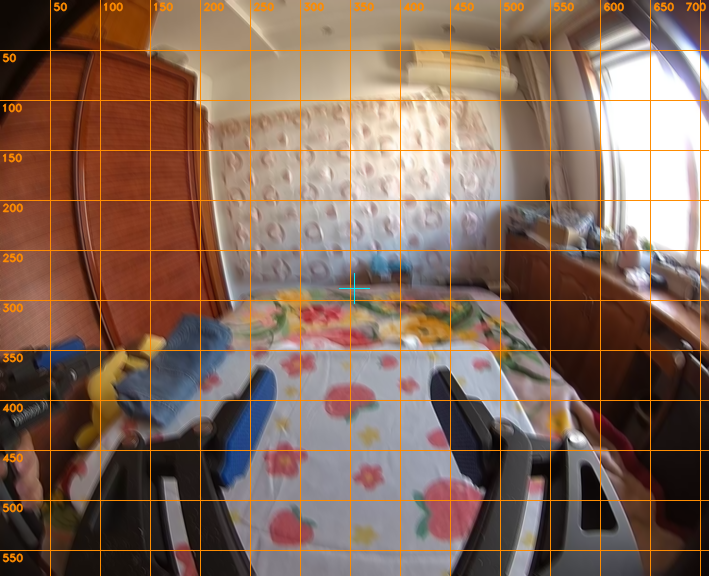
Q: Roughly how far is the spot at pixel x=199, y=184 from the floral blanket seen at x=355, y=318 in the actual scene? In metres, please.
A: About 1.03 m.
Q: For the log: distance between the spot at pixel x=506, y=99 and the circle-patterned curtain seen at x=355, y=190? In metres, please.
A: About 1.48 m.
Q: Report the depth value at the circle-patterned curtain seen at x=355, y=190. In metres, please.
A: About 1.96 m.
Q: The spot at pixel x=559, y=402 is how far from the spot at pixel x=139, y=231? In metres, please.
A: About 1.54 m.
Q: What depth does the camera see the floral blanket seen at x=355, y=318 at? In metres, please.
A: About 1.29 m.
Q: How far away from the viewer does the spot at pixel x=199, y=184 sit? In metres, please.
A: About 1.17 m.
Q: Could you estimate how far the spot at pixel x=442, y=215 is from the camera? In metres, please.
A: About 1.94 m.
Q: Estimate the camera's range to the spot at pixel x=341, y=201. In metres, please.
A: About 2.00 m.
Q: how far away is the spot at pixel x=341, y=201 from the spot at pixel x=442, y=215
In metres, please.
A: About 0.76 m.
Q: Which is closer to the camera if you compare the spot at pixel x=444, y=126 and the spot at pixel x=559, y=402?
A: The spot at pixel x=559, y=402.
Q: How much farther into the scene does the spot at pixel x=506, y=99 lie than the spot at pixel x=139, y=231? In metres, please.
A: About 0.67 m.
